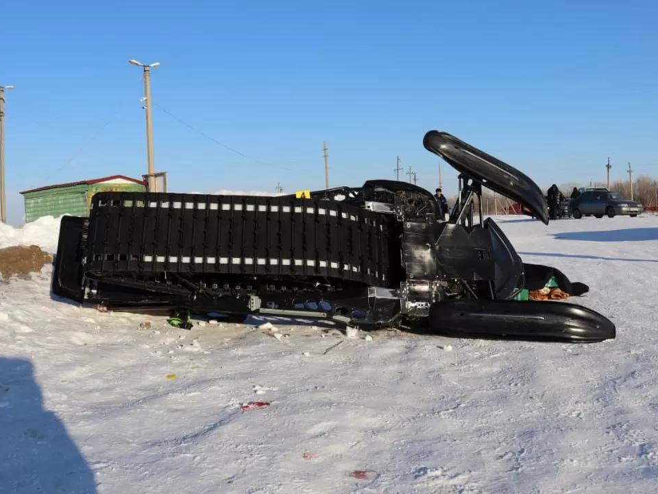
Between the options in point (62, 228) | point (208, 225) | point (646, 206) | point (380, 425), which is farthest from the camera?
point (646, 206)

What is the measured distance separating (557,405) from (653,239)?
11158mm

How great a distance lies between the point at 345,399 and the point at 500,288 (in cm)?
253

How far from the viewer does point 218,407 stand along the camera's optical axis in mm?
3602

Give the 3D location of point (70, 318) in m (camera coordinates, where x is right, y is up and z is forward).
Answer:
(-2.26, -0.62, 5.87)

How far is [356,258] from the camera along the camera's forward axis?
16.6ft

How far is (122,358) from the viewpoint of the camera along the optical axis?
4.71 meters

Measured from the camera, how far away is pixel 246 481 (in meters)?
2.62

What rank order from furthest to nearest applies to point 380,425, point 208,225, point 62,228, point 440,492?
point 62,228 → point 208,225 → point 380,425 → point 440,492

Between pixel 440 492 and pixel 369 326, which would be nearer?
pixel 440 492

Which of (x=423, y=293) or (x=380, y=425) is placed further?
(x=423, y=293)

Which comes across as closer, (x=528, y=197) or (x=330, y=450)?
(x=330, y=450)

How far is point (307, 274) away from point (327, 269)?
155mm

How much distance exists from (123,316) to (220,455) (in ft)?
11.7

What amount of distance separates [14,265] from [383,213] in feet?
14.7

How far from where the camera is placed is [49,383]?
3971 mm

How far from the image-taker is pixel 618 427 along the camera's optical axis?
10.4 ft

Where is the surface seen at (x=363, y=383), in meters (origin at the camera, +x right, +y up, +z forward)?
(0.21, -0.84, 4.07)

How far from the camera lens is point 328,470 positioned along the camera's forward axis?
2737 millimetres

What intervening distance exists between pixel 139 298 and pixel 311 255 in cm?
178

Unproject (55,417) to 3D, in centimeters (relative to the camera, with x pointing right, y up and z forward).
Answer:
(-137, -86, 339)

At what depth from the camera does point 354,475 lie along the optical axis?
8.82 ft

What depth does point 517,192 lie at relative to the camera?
5702 mm
